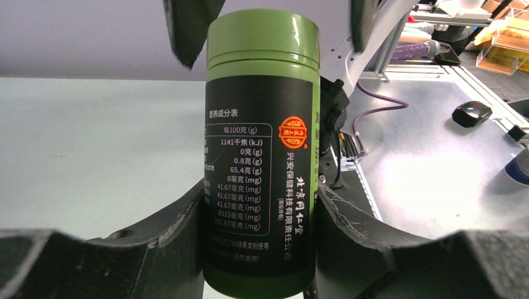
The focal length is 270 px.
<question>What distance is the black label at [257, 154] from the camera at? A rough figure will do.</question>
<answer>About 10 centimeters.</answer>
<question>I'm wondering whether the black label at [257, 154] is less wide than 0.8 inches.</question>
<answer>no</answer>
